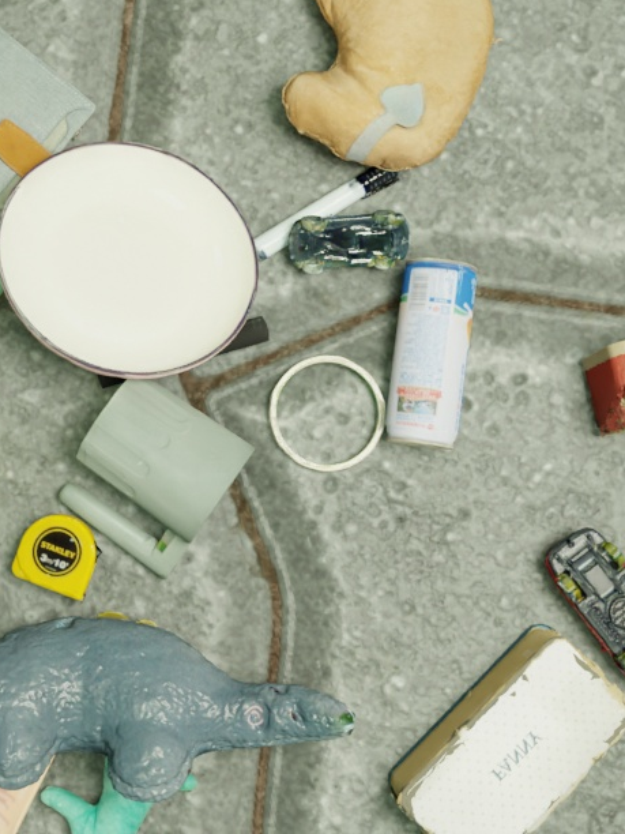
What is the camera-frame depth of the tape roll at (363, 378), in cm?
92.9
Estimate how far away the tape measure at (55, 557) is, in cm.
91.5
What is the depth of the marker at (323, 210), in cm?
94.3
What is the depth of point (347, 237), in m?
0.911
